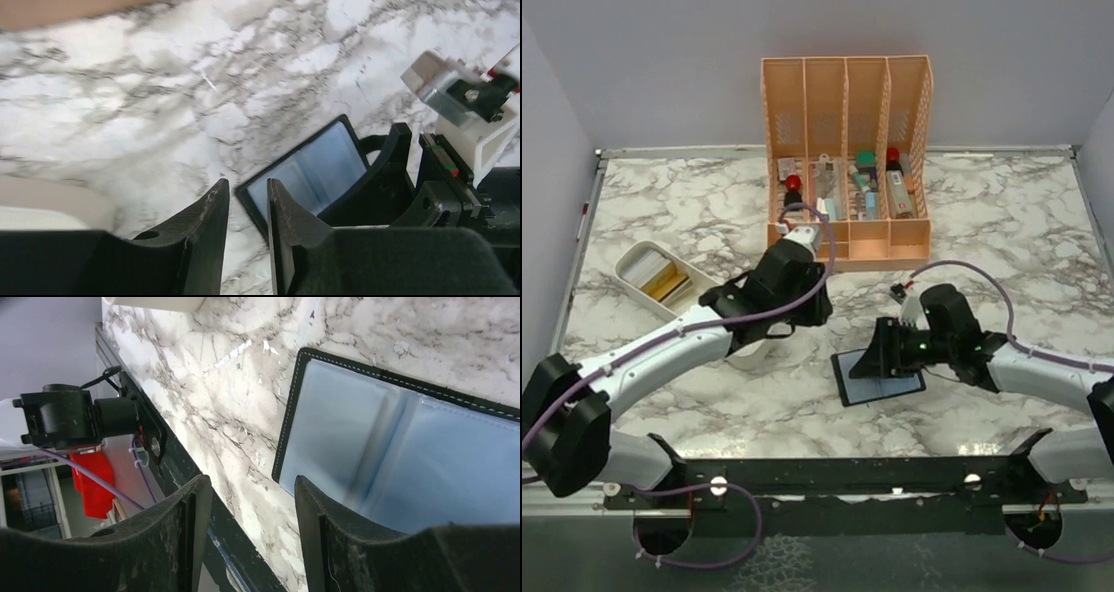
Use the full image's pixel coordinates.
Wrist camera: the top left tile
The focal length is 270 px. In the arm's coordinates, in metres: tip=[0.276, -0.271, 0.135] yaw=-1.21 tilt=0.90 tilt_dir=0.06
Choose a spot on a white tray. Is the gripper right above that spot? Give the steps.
White tray: at (50, 205)
Spot straight below the gripper: (210, 166)
Gap right in the image ≈ -0.131 m
Gap up in the image ≈ -0.028 m
Image right, in the arm's axes = (cos(yaw), sin(yaw)) = (cos(-1.21), sin(-1.21)) = (0.353, -0.936)
Image up, in the arm's axes = (-sin(yaw), cos(yaw)) = (0.936, 0.353)
Move = gap right × image right + gap up × image up = -0.131 × (0.353, -0.936) + (-0.028) × (0.936, 0.353) = (-0.072, 0.113) m
Target = tip + move = (0.276, -0.271) + (-0.072, 0.113) = (0.204, -0.158) m
Length of the move = √((-0.072)² + 0.113²) = 0.134 m
Lined up (within 0.02 m)? 0.134 ≥ 0.02, so no
